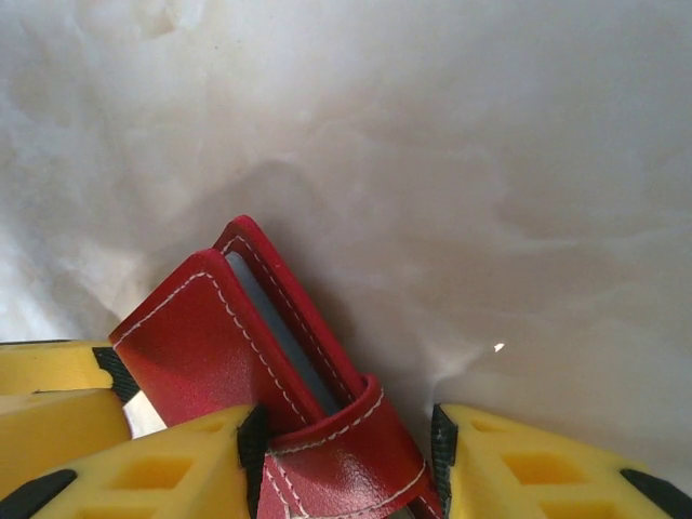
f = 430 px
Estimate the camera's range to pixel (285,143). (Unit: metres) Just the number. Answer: 0.090
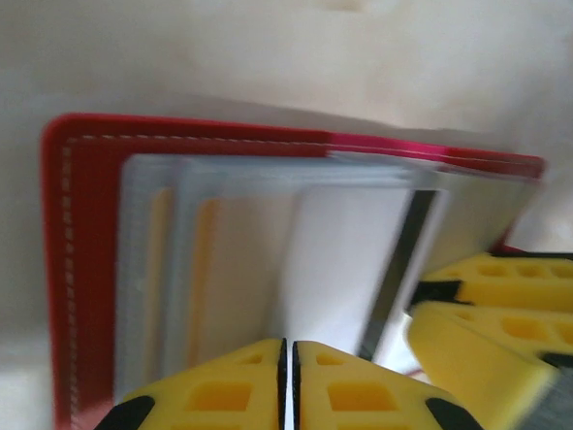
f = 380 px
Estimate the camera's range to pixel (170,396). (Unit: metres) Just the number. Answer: 0.063
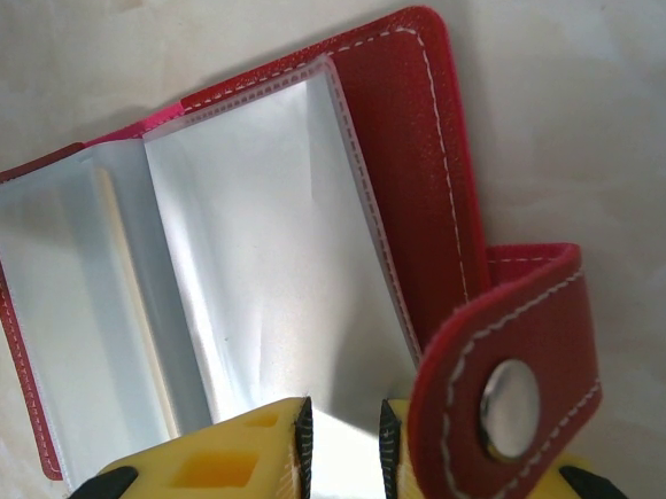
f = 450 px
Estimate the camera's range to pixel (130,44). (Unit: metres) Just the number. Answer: 0.112
